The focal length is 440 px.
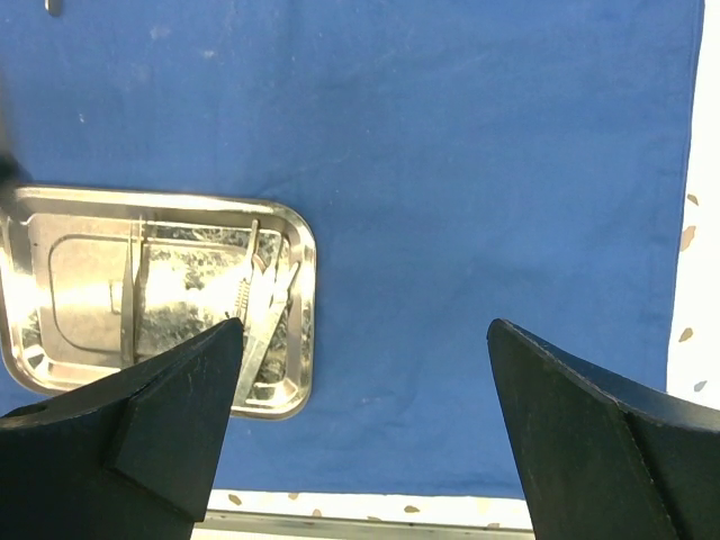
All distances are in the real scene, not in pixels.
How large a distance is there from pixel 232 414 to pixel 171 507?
25.9cm

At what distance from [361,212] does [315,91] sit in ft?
0.273

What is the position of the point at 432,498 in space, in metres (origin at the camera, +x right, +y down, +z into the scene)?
(0.051, 0.178, 0.352)

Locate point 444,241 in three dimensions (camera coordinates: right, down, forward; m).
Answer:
(0.051, -0.024, 0.300)

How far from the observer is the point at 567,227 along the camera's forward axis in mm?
291

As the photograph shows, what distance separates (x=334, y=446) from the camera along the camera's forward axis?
34.3cm

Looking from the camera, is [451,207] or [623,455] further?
[451,207]

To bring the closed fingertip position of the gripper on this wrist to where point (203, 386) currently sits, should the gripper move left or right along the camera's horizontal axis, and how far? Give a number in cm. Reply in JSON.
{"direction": "left", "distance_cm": 4.1}

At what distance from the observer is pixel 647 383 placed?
30.9 cm

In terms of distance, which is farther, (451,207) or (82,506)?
(451,207)

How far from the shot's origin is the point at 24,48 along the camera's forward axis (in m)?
0.298

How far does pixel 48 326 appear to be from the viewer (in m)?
0.344

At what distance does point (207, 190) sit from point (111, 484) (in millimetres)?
261

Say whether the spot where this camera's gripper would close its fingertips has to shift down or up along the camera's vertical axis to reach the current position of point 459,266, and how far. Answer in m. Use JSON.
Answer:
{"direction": "up", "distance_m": 0.025}

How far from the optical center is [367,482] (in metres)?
0.347

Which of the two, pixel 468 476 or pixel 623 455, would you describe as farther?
pixel 468 476

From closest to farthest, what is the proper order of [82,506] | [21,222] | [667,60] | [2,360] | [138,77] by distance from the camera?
[82,506]
[667,60]
[138,77]
[21,222]
[2,360]

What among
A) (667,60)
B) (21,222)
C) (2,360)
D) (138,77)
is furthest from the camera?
(2,360)

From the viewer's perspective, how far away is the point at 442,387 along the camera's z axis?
0.325m

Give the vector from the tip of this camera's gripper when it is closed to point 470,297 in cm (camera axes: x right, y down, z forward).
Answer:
(7.2, -0.4, 15.8)

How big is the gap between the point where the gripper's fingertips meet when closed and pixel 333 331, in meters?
0.175

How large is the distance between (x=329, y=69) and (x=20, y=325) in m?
0.308

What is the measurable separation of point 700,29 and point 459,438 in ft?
1.005

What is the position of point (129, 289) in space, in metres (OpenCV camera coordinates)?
(-0.180, 0.009, 0.330)

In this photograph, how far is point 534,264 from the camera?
298 mm

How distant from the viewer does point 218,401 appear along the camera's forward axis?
0.125 metres

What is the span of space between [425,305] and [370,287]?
0.041m
